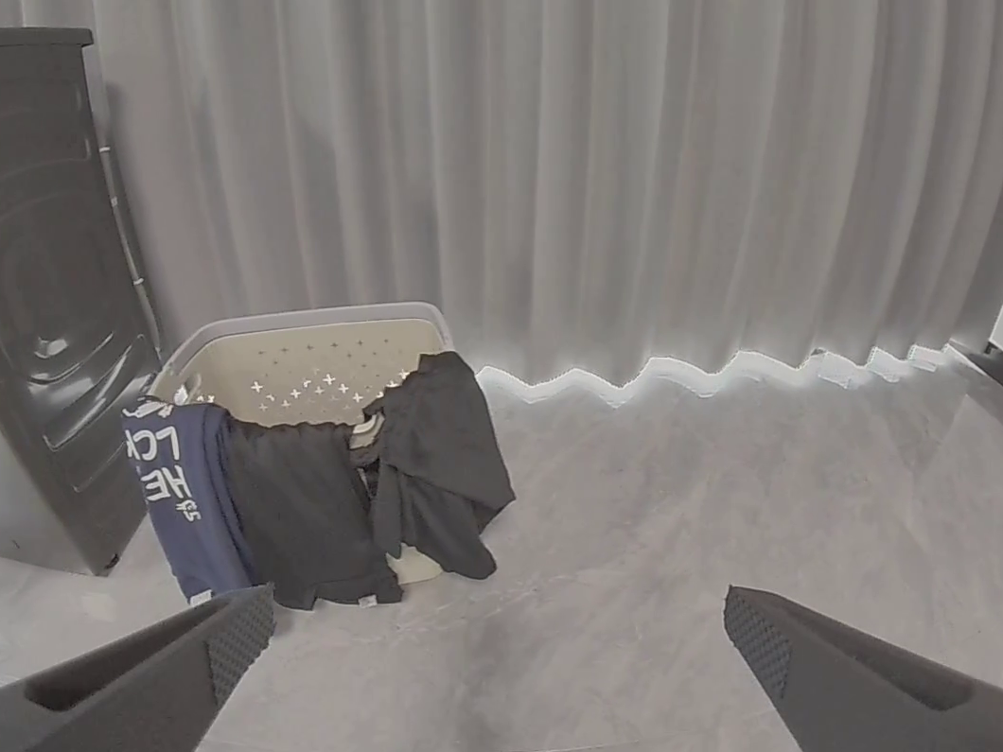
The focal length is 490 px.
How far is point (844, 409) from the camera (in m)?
1.035
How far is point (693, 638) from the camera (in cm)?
59.3
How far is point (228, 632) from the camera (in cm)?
8.1
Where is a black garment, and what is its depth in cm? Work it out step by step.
Position in the image: (444, 484)
Opposite edges: (375, 484), (501, 455)
Size in the image = sqrt((501 - 375)^2 + (484 - 455)^2) = 129 px
Real size ≈ 14.1 cm
Depth = focal length * real size / size in the image = 490 * 14.1 / 129 = 53.6 cm
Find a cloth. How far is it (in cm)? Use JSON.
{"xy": [173, 445], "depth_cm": 47.4}
